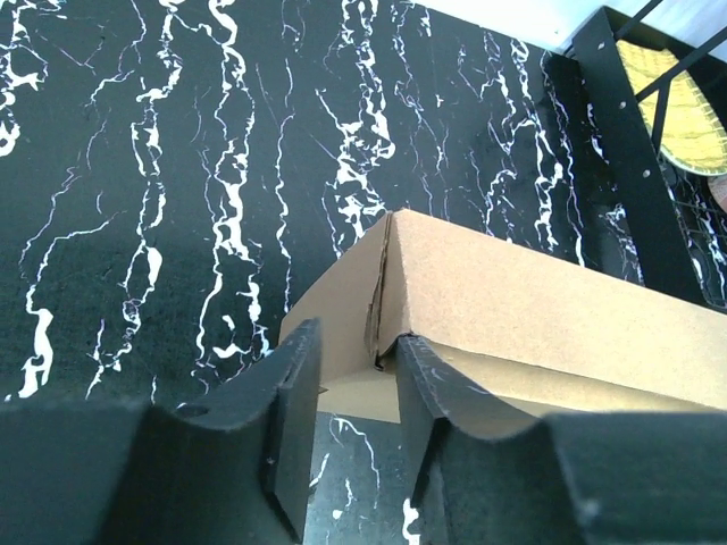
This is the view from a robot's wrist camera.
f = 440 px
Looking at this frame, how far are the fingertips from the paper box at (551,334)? Around 7.4 cm.
